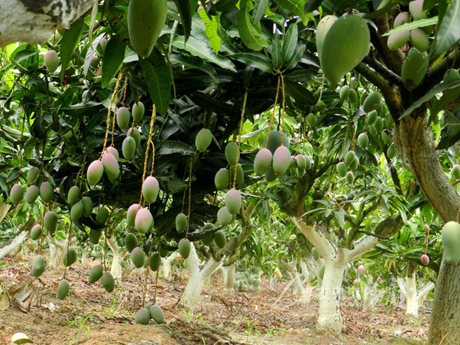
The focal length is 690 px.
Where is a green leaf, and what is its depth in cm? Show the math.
Pixel: (69, 44)
Opposite edges: (61, 80), (81, 17)
Apparent size = √((81 − 61)² + (80 − 17)²) = 66 px
Actual size ≈ 13.4 cm
Depth = focal length × actual size / apparent size = 690 × 13.4 / 66 = 140.1 cm
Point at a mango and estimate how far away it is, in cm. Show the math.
Pixel: (344, 47)
Opposite edges: (328, 80), (359, 17)
Apparent size = √((359 − 328)² + (80 − 17)²) = 70 px
Actual size ≈ 11.9 cm
Depth = focal length × actual size / apparent size = 690 × 11.9 / 70 = 117.3 cm
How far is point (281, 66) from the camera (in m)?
1.755
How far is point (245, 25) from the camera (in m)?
1.411
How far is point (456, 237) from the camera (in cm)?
135.5
